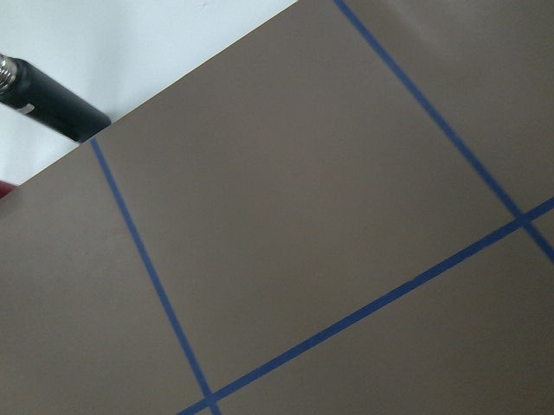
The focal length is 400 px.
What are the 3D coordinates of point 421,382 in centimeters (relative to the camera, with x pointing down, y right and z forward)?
(18.0, 14.9, 41.7)

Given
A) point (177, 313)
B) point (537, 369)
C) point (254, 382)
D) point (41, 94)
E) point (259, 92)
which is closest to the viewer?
point (537, 369)

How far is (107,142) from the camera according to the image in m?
0.584

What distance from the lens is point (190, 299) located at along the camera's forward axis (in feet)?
1.635

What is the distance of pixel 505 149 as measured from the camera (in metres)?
0.447

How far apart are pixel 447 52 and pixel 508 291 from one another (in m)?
0.288

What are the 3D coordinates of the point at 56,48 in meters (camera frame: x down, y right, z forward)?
(-0.317, -0.435, 0.789)

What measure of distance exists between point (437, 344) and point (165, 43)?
651mm

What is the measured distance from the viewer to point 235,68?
1.834 ft

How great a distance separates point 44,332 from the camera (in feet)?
1.766

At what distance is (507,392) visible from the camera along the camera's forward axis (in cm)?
39.6

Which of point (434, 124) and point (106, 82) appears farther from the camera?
point (106, 82)

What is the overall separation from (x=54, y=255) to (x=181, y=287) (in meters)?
0.201

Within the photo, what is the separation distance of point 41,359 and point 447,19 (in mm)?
680

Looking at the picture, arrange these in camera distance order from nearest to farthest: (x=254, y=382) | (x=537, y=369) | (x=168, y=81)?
(x=537, y=369) < (x=254, y=382) < (x=168, y=81)

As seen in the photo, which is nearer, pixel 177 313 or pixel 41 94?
pixel 177 313

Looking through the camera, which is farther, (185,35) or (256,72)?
(185,35)

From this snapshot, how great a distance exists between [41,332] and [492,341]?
553mm

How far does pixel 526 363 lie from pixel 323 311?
0.207m

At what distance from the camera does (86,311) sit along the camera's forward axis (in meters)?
0.529

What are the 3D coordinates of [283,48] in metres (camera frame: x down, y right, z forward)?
(-0.219, 0.008, 0.547)

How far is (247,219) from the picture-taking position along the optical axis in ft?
1.654

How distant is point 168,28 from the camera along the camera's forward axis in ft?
2.403
